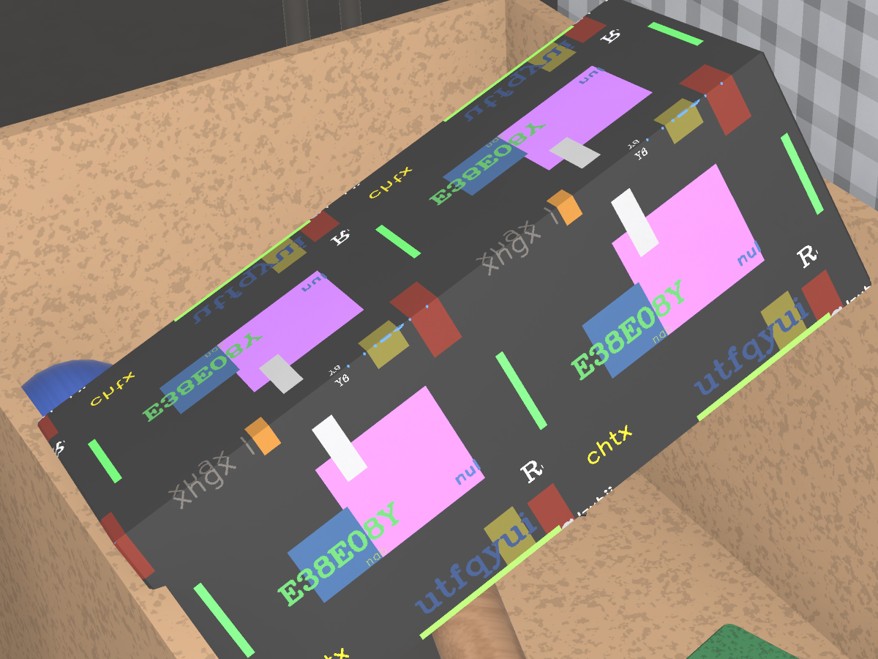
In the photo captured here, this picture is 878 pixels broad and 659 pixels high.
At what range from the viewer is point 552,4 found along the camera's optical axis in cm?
289.5

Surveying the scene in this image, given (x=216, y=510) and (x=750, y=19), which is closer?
(x=216, y=510)

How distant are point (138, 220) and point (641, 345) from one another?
0.26 m

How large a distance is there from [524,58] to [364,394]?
0.976 ft

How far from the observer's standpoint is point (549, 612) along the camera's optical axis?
2.287 feet

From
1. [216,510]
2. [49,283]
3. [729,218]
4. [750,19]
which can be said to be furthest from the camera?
[750,19]

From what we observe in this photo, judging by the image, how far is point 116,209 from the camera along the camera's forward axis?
2.270ft

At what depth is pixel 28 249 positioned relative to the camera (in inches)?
26.81

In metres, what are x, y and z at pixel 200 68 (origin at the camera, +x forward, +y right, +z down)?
(2.764, -0.337, -0.368)

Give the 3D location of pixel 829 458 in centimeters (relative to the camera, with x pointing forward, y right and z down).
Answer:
(64.4, 12.8, 4.2)

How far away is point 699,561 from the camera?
2.351 ft

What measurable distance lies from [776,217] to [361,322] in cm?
11.2

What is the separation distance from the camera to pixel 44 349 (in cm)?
70.4

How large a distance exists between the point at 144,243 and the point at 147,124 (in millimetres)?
46

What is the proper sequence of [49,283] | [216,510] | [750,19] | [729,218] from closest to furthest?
[216,510] < [729,218] < [49,283] < [750,19]

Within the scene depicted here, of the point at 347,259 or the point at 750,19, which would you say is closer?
the point at 347,259

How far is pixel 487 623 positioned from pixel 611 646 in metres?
0.10

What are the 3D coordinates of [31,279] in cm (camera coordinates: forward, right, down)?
(68.7, -14.3, -1.8)

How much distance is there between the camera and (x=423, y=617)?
1.633 feet

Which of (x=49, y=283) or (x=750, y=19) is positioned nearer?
(x=49, y=283)

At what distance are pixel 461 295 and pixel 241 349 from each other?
6.2 cm

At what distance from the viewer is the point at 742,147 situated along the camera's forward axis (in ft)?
1.61

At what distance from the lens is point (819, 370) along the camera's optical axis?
0.63 metres
